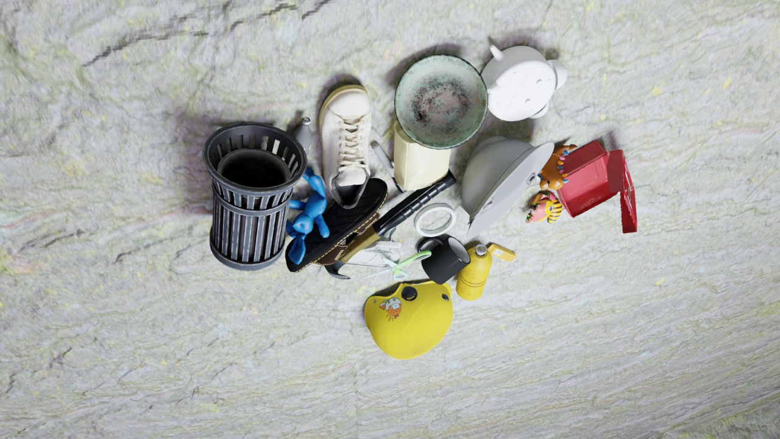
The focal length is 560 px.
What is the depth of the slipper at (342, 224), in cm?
111.9
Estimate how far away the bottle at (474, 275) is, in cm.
136.0
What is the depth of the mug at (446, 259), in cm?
129.6
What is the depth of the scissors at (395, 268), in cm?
125.2
